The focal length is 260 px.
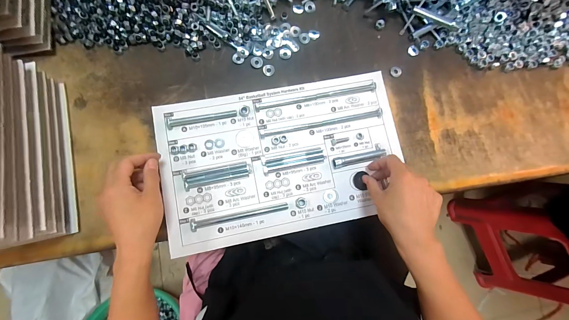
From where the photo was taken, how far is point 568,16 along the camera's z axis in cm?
47.5

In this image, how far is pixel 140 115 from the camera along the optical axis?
42.5 cm

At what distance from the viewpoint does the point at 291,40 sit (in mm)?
456

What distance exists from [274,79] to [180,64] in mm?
164

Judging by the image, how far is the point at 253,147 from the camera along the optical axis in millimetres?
423

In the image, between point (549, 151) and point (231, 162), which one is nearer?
point (231, 162)

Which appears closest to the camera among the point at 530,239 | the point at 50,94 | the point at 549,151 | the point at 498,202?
the point at 50,94

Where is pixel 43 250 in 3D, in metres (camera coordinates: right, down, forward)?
(-0.357, 0.135, 0.379)

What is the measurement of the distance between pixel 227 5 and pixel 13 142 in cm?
35.3

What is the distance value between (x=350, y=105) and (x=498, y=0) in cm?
33.4

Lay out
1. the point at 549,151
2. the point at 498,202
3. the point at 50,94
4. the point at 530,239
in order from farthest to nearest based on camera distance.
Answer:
the point at 530,239 > the point at 498,202 > the point at 549,151 > the point at 50,94

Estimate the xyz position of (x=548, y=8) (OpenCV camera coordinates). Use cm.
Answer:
(47.9, -27.4, 46.4)

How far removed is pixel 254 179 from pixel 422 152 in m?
0.294

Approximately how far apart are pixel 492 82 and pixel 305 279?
0.493 metres

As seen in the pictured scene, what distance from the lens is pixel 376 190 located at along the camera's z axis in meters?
0.380

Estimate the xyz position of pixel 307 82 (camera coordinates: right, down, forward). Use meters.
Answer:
(0.040, -0.136, 0.448)

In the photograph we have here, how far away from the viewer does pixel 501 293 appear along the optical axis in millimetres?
1185

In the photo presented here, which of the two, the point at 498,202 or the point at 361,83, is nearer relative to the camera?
the point at 361,83

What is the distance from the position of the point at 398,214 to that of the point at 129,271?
13.47 inches

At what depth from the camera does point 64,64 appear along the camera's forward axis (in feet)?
1.392

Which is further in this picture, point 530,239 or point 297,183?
point 530,239

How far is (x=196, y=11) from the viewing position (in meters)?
0.427

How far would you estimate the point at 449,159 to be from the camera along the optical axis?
447mm
